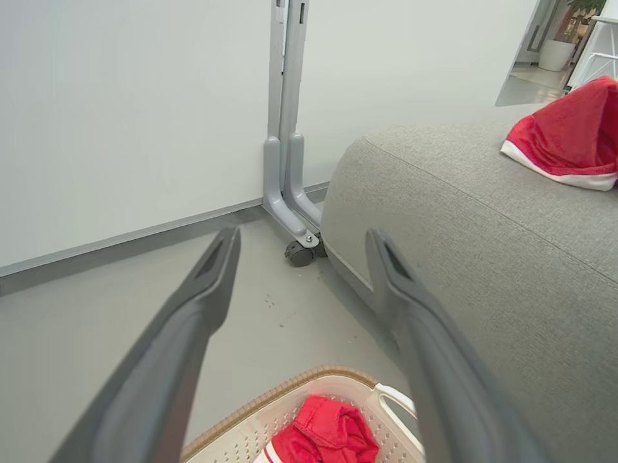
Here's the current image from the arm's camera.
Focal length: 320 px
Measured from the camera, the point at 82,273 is 63 cm away.
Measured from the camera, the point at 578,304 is 31 cm away.
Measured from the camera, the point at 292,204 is 82 cm away.
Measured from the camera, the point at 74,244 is 58 cm away.
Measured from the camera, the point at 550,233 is 34 cm away.
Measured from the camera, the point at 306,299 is 65 cm away.
